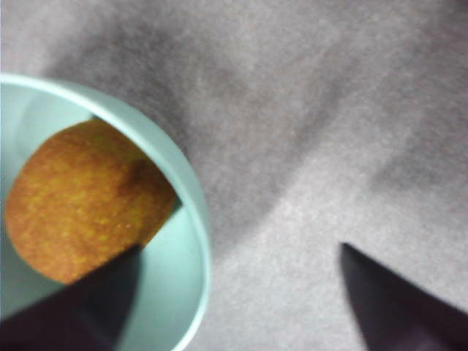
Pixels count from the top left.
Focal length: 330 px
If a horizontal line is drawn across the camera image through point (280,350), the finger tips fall above it.
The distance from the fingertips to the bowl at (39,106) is 101 millimetres.
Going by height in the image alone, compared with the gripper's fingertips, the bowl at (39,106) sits higher.
